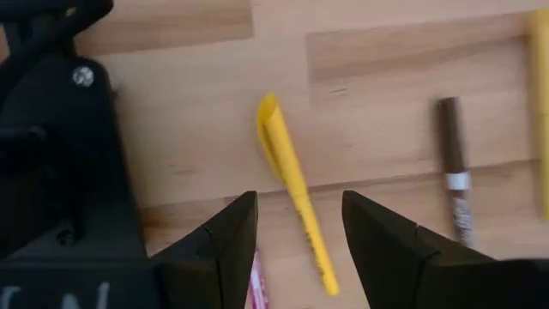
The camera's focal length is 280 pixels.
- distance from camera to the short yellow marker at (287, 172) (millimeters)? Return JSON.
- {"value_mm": 171}
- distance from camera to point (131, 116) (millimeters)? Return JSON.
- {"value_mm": 164}
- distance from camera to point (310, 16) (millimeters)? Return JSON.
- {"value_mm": 159}
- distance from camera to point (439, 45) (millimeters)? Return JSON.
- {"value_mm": 167}
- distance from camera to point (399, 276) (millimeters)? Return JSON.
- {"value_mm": 67}
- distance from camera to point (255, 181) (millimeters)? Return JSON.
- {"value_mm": 176}
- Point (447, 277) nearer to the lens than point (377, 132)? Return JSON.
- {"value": true}
